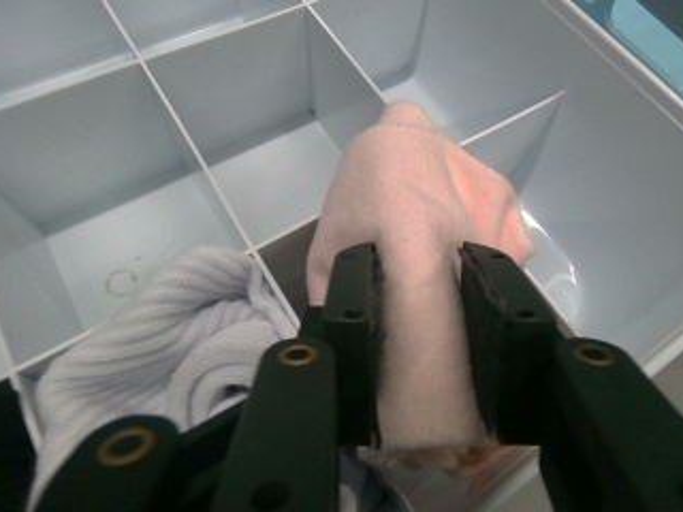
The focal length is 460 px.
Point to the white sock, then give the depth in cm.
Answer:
(176, 329), 11.2 cm

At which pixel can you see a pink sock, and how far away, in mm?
(415,214), 91 mm

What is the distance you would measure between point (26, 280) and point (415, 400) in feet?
0.425

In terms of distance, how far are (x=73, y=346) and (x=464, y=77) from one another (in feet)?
0.577

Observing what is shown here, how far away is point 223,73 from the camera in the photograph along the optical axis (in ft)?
0.570

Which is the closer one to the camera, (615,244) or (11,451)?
(11,451)

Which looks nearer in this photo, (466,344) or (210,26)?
(466,344)

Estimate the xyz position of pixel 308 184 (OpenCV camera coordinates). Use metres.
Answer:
(-0.014, -0.031, 0.201)

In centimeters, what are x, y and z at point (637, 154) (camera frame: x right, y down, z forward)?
(9.6, -3.3, 14.3)

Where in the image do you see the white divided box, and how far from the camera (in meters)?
[656,193], 0.141 meters

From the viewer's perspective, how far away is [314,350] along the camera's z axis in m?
0.065

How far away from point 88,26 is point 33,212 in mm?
89

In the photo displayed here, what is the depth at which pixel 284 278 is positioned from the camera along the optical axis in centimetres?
14.7

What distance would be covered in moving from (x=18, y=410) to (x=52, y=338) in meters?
0.038

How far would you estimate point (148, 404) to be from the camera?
4.20 inches

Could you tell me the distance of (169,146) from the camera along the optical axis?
186mm

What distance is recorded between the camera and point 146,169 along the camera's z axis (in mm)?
191

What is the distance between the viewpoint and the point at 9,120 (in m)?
0.148

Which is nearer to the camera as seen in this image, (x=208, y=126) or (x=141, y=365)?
(x=141, y=365)

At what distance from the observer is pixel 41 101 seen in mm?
148
